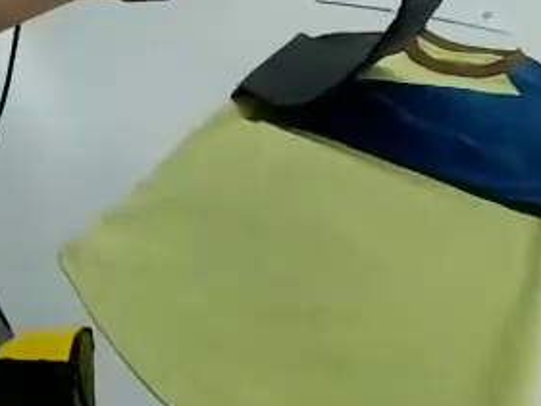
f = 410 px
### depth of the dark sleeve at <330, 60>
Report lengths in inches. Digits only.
16.6

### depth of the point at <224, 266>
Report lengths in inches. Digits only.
11.4

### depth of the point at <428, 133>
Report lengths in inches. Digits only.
12.3

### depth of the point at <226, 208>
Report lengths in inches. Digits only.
12.8

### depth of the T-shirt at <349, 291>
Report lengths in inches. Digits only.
9.9

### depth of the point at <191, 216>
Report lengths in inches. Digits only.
13.0

